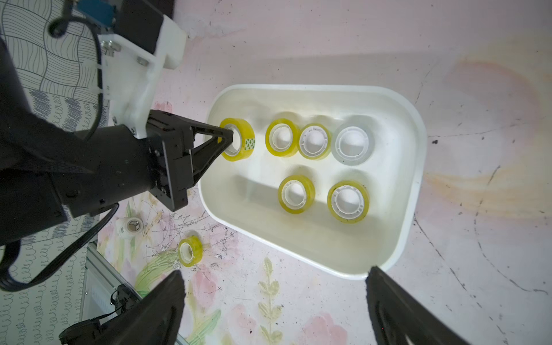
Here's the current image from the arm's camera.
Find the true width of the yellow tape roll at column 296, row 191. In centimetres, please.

4.9 centimetres

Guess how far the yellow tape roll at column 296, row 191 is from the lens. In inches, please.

10.6 inches

